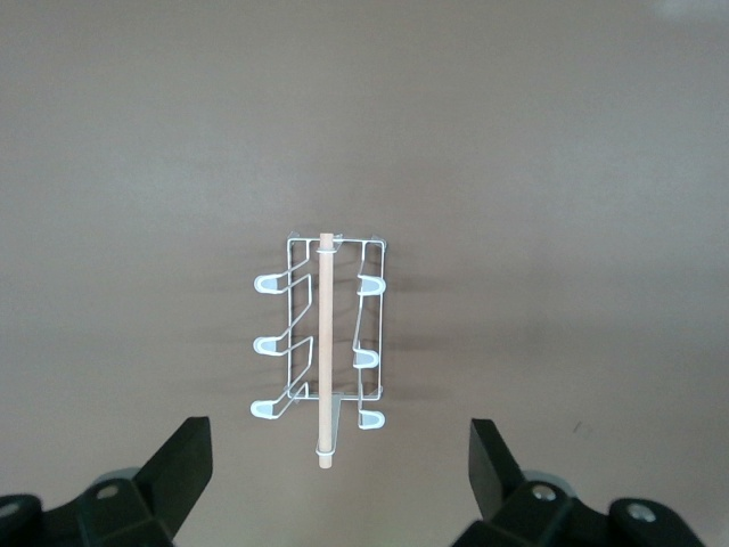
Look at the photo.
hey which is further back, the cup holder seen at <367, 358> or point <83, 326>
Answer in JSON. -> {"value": "point <83, 326>"}
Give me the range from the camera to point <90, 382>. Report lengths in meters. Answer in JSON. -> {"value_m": 0.642}
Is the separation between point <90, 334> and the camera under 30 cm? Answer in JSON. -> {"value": false}
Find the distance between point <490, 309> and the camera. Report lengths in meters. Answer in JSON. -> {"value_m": 0.632}
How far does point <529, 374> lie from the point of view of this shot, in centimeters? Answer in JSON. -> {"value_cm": 64.5}
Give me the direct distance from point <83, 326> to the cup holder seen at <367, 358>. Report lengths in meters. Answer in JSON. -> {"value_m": 0.437}
